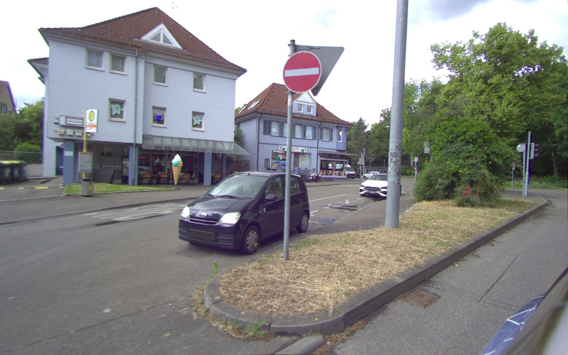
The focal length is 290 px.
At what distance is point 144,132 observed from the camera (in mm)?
20409

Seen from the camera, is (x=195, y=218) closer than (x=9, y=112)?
Yes

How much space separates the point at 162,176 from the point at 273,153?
18723 mm

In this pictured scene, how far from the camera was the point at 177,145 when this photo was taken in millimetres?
21283

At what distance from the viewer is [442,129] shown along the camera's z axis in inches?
503

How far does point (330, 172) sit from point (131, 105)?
81.3ft

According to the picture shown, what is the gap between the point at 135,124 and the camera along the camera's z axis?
63.9 ft

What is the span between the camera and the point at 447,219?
26.5 feet

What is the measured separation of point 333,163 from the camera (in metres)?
37.9

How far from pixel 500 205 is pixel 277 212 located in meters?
9.88

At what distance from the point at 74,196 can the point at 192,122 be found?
11.5 m

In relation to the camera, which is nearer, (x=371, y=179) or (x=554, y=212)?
(x=554, y=212)

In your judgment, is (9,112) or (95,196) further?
(9,112)

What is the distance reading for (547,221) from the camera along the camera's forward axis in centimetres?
925

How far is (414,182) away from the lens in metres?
13.5

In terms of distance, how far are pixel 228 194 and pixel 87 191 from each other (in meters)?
9.64

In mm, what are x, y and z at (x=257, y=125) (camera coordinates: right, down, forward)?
(-2561, -5148, 32591)

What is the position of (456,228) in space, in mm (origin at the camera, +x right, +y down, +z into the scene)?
(4227, 1247, 7022)

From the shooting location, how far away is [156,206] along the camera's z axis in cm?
1133

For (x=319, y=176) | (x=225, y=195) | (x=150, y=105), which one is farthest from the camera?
(x=319, y=176)

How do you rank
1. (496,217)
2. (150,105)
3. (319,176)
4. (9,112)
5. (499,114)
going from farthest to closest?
(9,112)
(319,176)
(150,105)
(499,114)
(496,217)

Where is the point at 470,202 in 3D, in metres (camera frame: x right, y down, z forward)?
(7.19, 1.03, 11.09)

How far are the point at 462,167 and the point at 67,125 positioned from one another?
21.1 m
